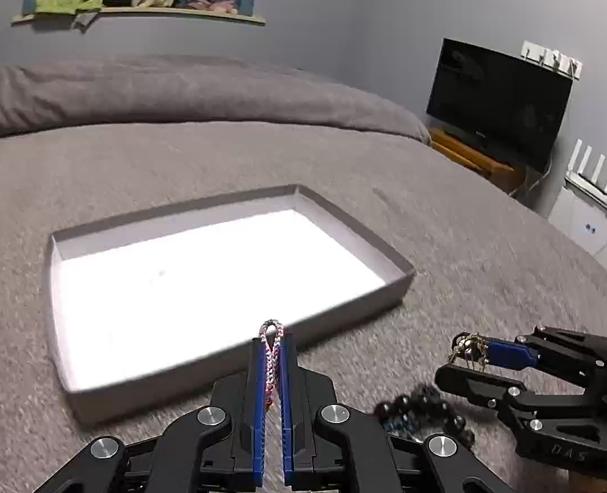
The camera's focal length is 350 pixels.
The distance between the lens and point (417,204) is 54.2 cm.
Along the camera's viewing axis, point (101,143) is 53.7 cm out.
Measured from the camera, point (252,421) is 7.5 cm away.
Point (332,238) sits 39.0 cm from the camera.
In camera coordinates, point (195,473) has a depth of 5.8 cm.
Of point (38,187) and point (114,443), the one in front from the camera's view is point (114,443).
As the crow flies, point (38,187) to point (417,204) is 58.0 cm.
